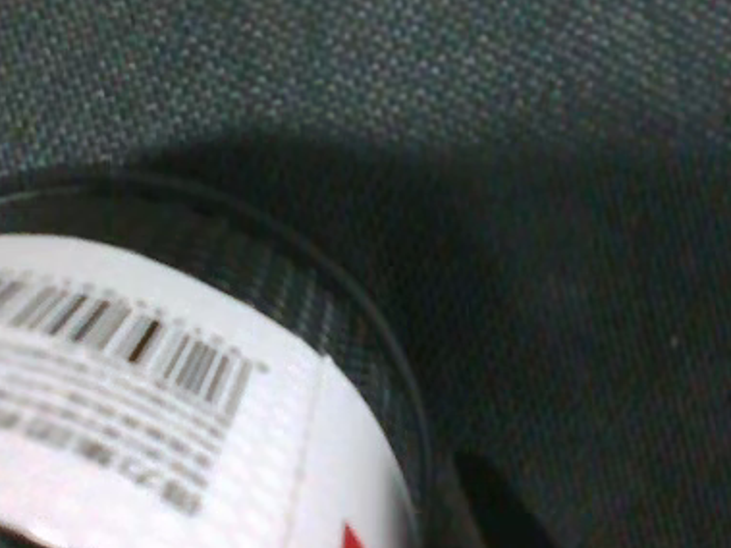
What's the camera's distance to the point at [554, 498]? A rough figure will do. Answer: 19 centimetres
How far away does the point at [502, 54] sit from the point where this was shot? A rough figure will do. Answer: 18 centimetres
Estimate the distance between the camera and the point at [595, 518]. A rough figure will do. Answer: 19 centimetres
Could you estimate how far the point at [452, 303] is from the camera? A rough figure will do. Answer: 18 centimetres
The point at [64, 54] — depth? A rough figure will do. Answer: 17 centimetres
